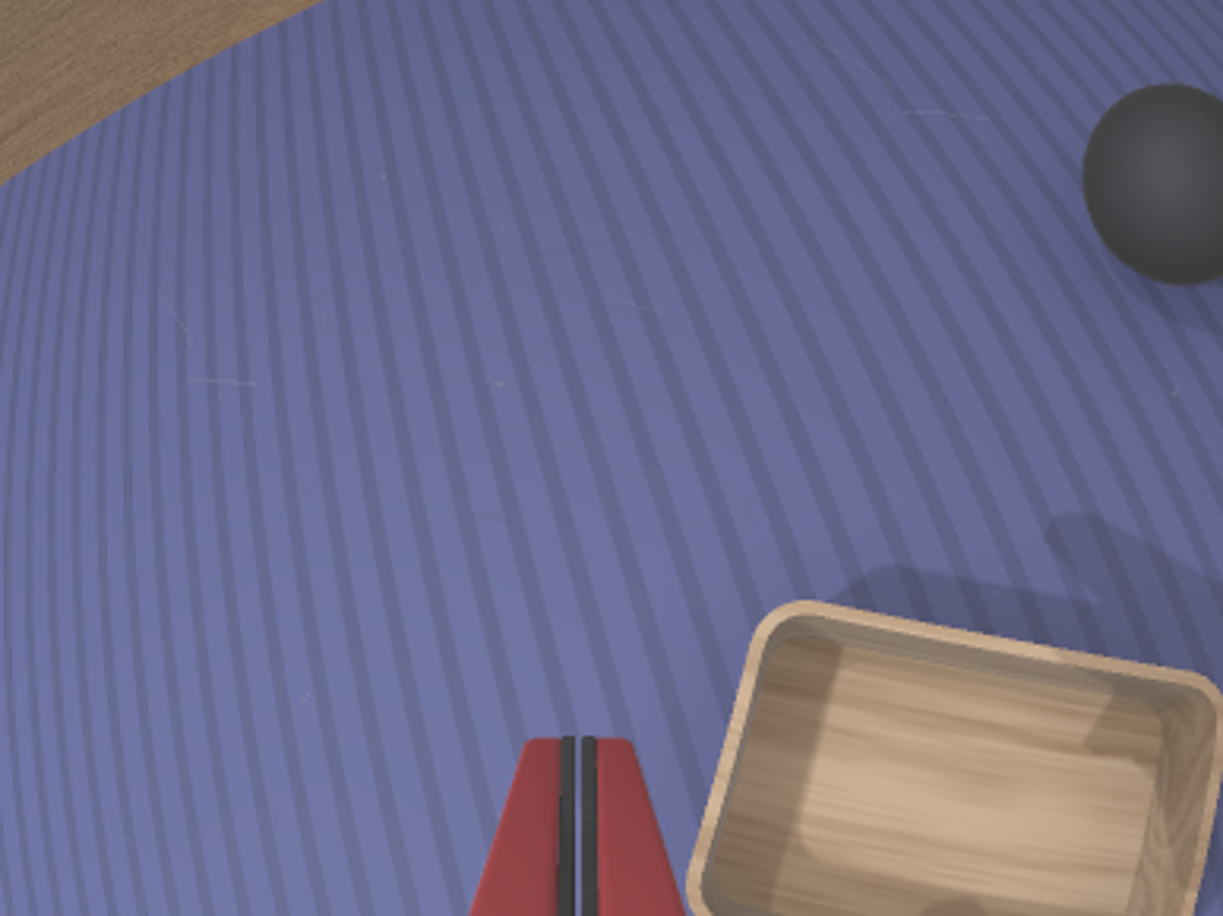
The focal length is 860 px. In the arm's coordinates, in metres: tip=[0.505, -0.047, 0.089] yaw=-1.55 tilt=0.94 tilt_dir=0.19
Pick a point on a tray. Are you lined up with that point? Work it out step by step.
Tray: at (962, 807)
Where the gripper would land if it went straight down: (696, 766)
Gap right in the image ≈ 0.075 m
Gap up in the image ≈ -0.017 m
Image right, in the arm's axes = (cos(yaw), sin(yaw)) = (cos(-1.55), sin(-1.55)) = (0.021, -1.000)
Image up, in the arm's axes = (-sin(yaw), cos(yaw)) = (1.000, 0.021)
Move = gap right · image right + gap up · image up = 0.075 · (0.021, -1.000) + (-0.017) · (1.000, 0.021) = (-0.015, -0.075) m
New position = tip + move = (0.505, -0.047) + (-0.015, -0.075) = (0.490, -0.122) m
Distance to move = √((-0.015)² + (-0.075)²) = 0.076 m
Lined up (within 0.02 m)? 0.076 ≥ 0.02, so no
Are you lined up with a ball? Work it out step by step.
Ball: at (1177, 184)
Where the gripper would land if it went straight down: (696, 766)
Gap right in the image ≈ 0.159 m
Gap up in the image ≈ 0.143 m
Image right, in the arm's axes = (cos(yaw), sin(yaw)) = (cos(-1.55), sin(-1.55)) = (0.021, -1.000)
Image up, in the arm's axes = (-sin(yaw), cos(yaw)) = (1.000, 0.021)
Move = gap right · image right + gap up · image up = 0.159 · (0.021, -1.000) + 0.143 · (1.000, 0.021) = (0.146, -0.156) m
New position = tip + move = (0.505, -0.047) + (0.146, -0.156) = (0.651, -0.203) m
Distance to move = √(0.146² + (-0.156)²) = 0.214 m
Lined up (within 0.02 m)? 0.214 ≥ 0.02, so no
